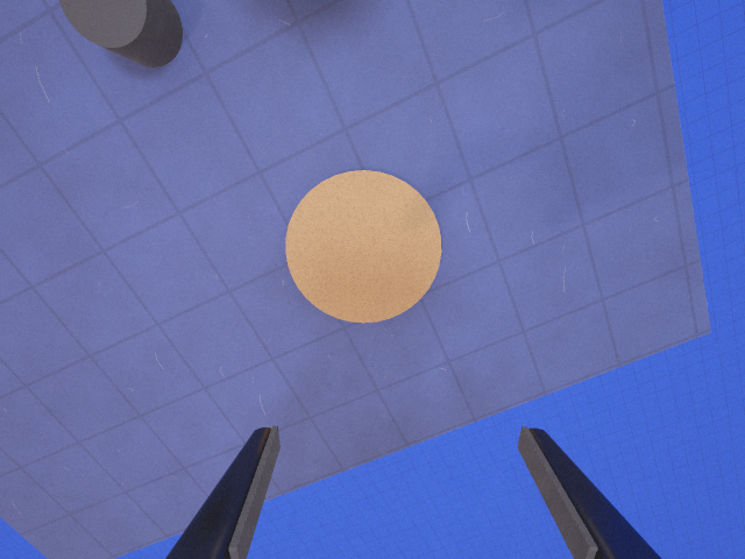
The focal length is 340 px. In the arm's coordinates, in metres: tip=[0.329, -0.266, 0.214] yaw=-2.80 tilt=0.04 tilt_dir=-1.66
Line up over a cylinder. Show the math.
Cylinder: at (129, 27)
Where the gripper would land: (380, 294)
Offset right in the picture ~ -0.113 m
Offset up in the picture ~ 0.136 m
Picture right, in the arm's axes = (cos(yaw), sin(yaw)) = (cos(-2.80), sin(-2.80)) = (-0.942, -0.335)
Picture up, in the arm's axes = (-sin(yaw), cos(yaw)) = (0.335, -0.942)
Move = offset right * picture right + offset up * picture up = -0.113 * (-0.942, -0.335) + 0.136 * (0.335, -0.942) = (0.152, -0.090) m
Goal = tip + move = (0.329, -0.266) + (0.152, -0.090) = (0.481, -0.356) m
Distance to move = sqrt(0.152**2 + (-0.090)**2) = 0.177 m
Lined up to begin with (within 0.02 m)? 0.177 >= 0.02, so no
